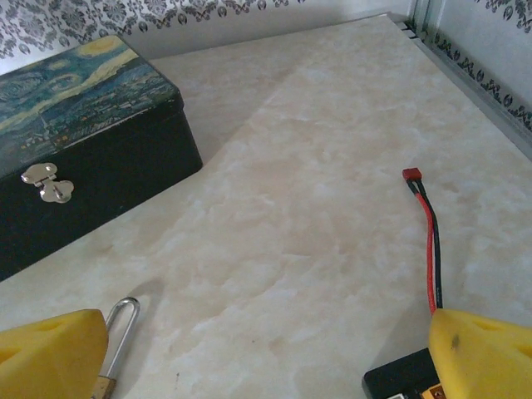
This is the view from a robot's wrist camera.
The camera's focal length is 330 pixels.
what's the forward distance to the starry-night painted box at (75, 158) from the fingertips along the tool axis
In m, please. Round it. 0.17
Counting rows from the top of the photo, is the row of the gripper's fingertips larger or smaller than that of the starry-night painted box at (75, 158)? larger
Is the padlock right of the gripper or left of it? left
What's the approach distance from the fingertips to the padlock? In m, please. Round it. 0.06
